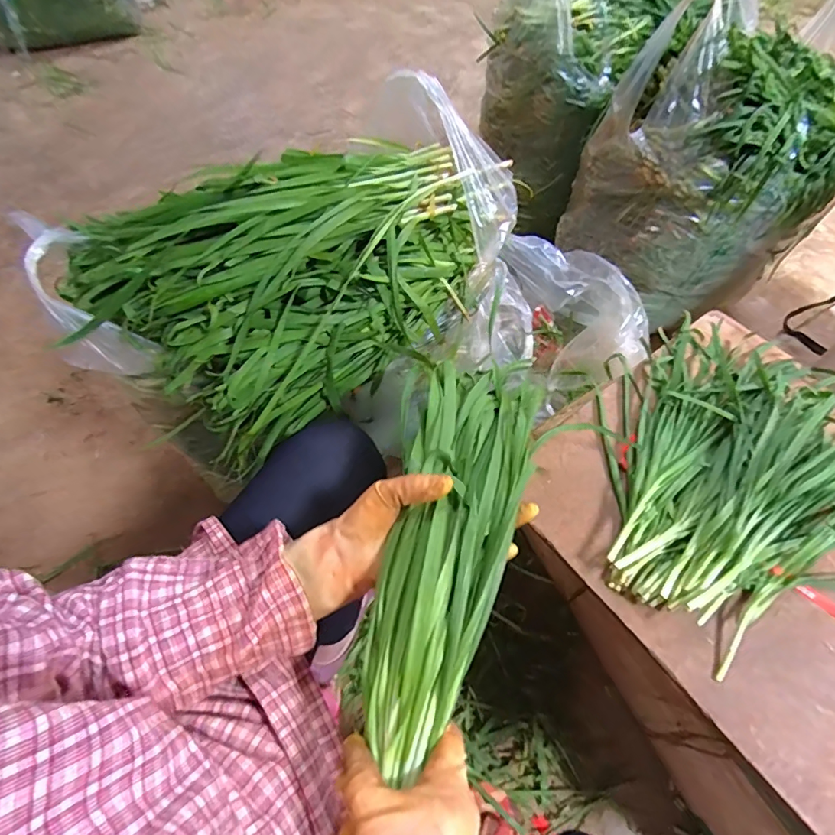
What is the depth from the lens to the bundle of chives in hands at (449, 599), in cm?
38.5
